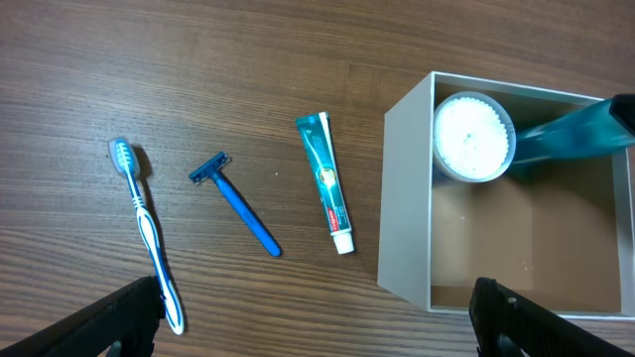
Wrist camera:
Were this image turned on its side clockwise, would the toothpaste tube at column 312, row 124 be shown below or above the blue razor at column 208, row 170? Below.
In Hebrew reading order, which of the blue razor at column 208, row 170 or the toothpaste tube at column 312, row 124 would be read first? The toothpaste tube.
